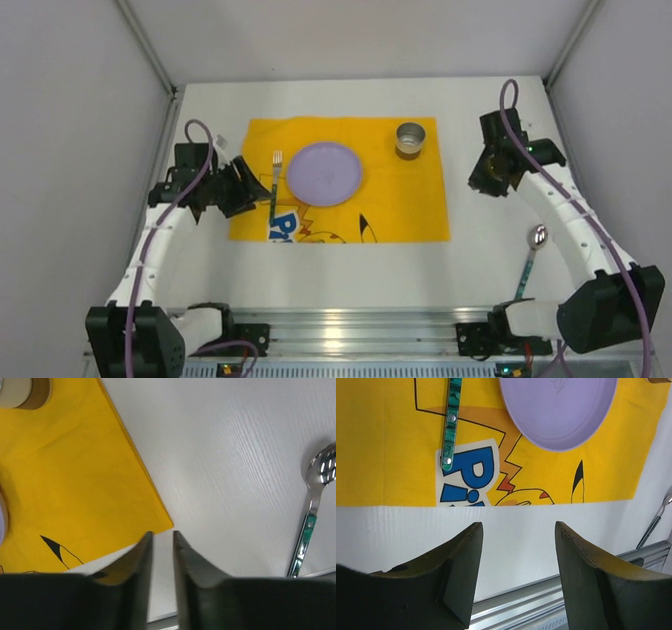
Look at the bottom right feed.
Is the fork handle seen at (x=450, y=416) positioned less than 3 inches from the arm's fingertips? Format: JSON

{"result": false}

